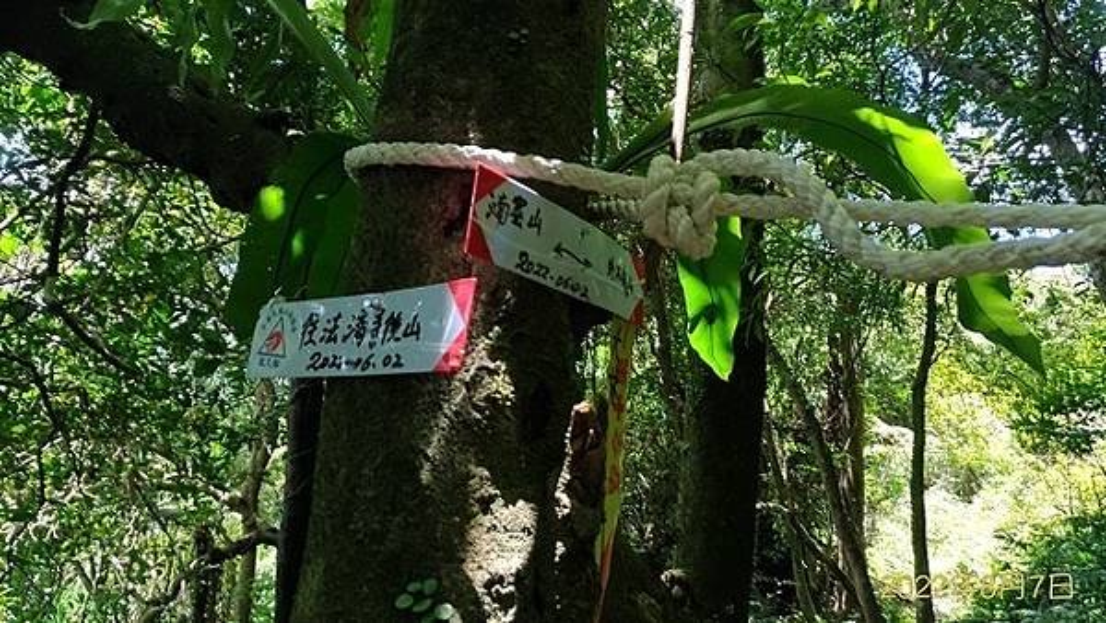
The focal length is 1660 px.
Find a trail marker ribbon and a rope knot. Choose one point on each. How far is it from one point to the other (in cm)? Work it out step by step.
Trail marker ribbon: at (365, 334), depth ≈ 128.5 cm
Rope knot: at (681, 205), depth ≈ 127.4 cm
Gap across the image ≈ 26.2 cm
Depth gap = 128.5 - 127.4 = 1.1 cm
Straight-line distance = √(gap across the image² + depth gap²) = √(26.2² + 1.1²) = 26.2 cm
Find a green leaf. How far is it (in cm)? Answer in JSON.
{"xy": [878, 159], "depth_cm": 155.3}
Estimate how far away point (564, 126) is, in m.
1.353
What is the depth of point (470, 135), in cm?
131.7
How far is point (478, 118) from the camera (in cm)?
132.1
